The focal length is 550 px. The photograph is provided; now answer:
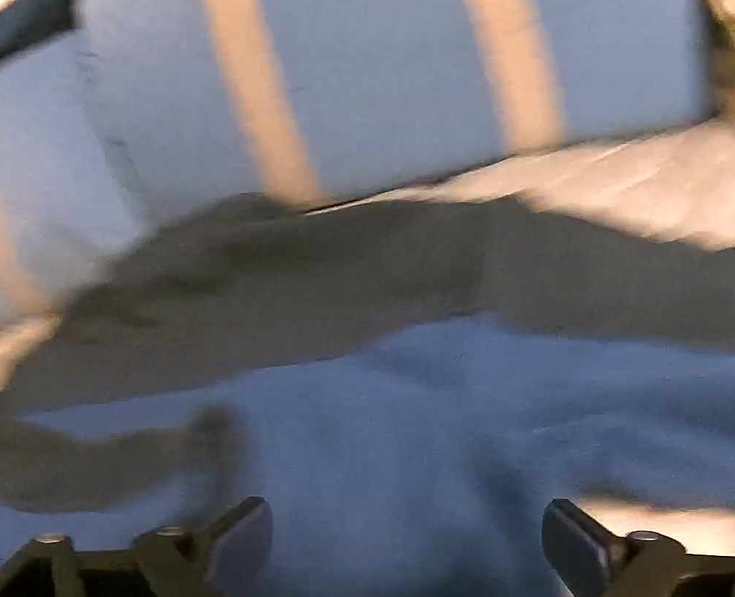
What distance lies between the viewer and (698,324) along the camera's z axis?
25.5 centimetres

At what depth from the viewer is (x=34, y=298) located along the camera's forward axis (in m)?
0.624

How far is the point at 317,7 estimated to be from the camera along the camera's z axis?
17.30 inches

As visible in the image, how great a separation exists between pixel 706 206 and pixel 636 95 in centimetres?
13.3

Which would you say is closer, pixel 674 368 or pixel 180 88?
pixel 674 368

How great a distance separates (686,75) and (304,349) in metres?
0.404

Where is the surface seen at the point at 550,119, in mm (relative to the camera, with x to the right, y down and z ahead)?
(158, -162, 448)

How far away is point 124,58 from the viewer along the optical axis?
19.48 inches

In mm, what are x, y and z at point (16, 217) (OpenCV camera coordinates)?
(-427, -113, 563)

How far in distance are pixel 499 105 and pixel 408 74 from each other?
84 millimetres

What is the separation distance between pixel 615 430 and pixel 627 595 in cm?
15.3

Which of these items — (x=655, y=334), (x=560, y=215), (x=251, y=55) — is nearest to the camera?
(x=655, y=334)

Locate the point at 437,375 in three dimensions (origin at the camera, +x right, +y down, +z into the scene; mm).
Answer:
(39, 42, 300)

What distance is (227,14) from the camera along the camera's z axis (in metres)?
0.456

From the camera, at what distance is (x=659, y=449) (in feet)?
0.640

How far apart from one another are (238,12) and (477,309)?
1.177 feet

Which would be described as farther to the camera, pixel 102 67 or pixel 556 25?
pixel 102 67

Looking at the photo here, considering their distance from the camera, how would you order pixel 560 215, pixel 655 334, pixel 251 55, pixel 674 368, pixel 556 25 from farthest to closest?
pixel 251 55
pixel 556 25
pixel 560 215
pixel 655 334
pixel 674 368

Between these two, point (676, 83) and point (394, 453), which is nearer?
point (394, 453)

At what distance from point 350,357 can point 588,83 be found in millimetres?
313

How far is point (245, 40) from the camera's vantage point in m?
0.463

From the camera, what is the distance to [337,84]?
0.465 m

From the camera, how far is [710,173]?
377 millimetres
